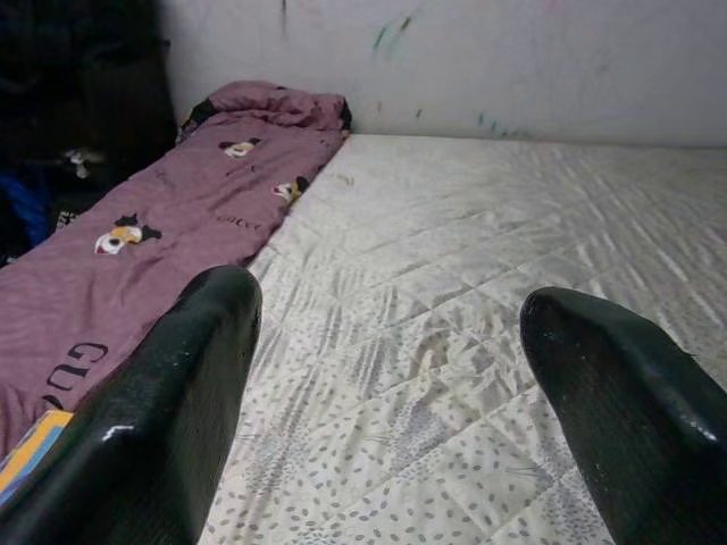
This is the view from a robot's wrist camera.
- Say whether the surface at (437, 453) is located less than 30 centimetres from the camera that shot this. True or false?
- False.
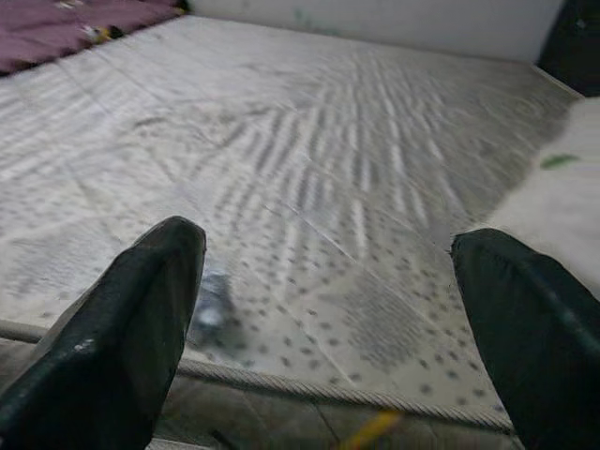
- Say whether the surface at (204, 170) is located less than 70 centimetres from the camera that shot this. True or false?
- True.
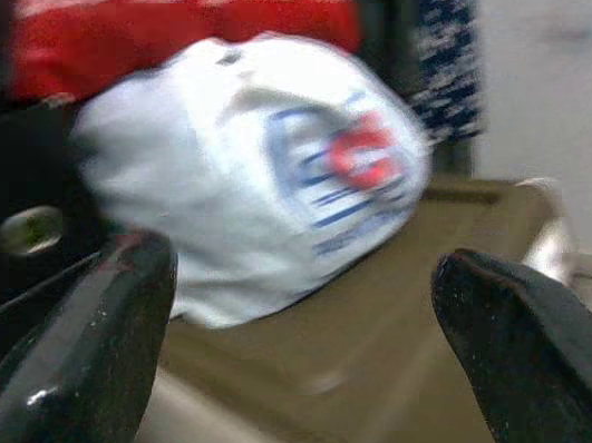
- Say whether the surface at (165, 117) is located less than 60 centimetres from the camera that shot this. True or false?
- True.
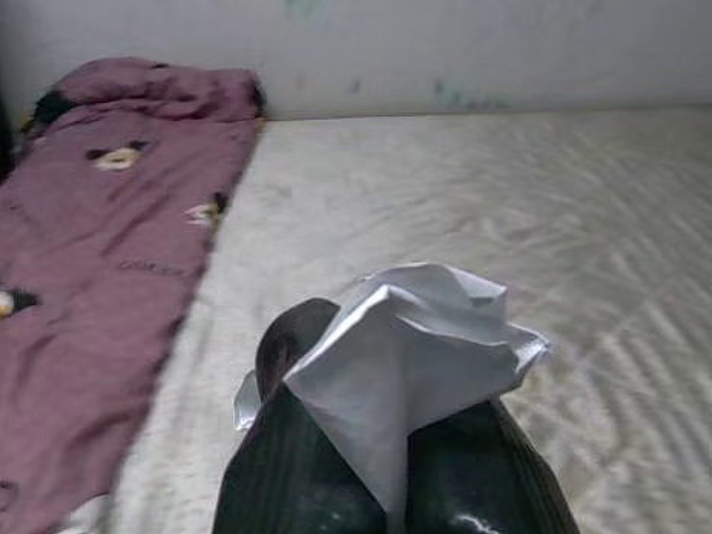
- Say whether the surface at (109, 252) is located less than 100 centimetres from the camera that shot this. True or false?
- True.
